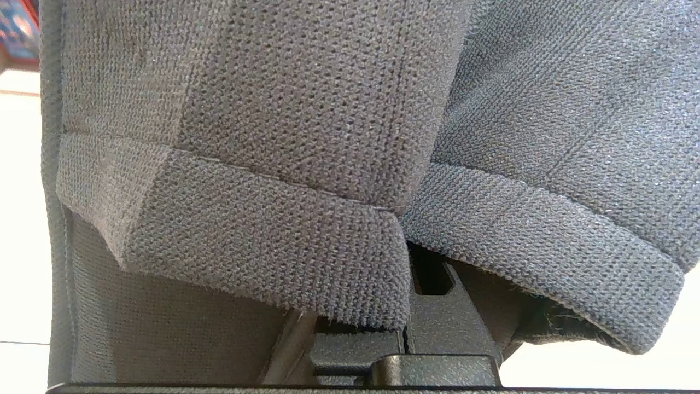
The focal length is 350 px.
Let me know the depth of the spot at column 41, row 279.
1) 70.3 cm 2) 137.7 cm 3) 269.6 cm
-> 1) 70.3 cm
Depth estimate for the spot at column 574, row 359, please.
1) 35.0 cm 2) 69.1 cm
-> 2) 69.1 cm
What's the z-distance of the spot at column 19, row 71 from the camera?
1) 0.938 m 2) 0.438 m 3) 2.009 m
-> 1) 0.938 m
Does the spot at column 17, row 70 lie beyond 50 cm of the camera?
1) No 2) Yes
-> 2) Yes
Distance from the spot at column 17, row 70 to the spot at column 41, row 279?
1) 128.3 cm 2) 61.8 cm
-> 2) 61.8 cm
